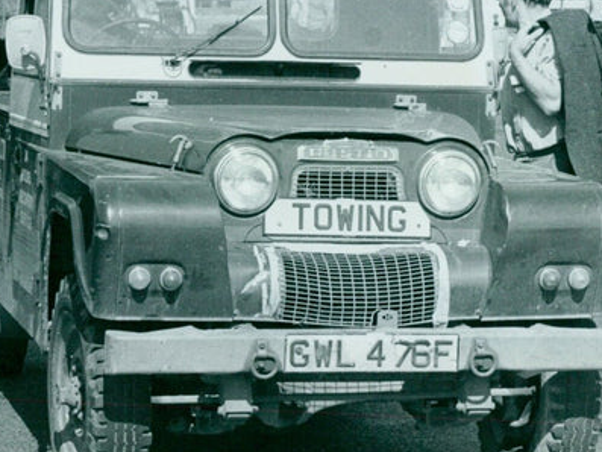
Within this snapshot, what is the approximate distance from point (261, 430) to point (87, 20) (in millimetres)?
1888

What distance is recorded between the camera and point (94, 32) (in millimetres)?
6799

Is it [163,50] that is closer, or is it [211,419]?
[211,419]

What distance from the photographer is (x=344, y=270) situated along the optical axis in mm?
5652

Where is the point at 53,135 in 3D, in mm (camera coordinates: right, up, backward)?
(-990, 361, -6739)

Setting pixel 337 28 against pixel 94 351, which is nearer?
pixel 94 351

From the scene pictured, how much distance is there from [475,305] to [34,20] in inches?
89.6

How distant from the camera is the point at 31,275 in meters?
6.69

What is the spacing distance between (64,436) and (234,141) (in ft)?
4.02

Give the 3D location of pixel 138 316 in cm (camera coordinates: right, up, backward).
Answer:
(-53, -29, -548)

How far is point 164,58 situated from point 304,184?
1.23 metres

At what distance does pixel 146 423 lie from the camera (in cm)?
562

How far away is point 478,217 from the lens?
592 cm

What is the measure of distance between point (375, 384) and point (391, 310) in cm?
25

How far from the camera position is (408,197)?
5.88m

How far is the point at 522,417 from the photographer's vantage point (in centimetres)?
612

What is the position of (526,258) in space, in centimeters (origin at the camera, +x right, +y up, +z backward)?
(77, -11, -574)

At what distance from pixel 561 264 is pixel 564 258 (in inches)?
1.0

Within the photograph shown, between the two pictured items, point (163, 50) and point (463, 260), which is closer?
point (463, 260)

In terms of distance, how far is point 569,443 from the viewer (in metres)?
5.95

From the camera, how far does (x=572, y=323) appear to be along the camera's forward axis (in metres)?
5.96
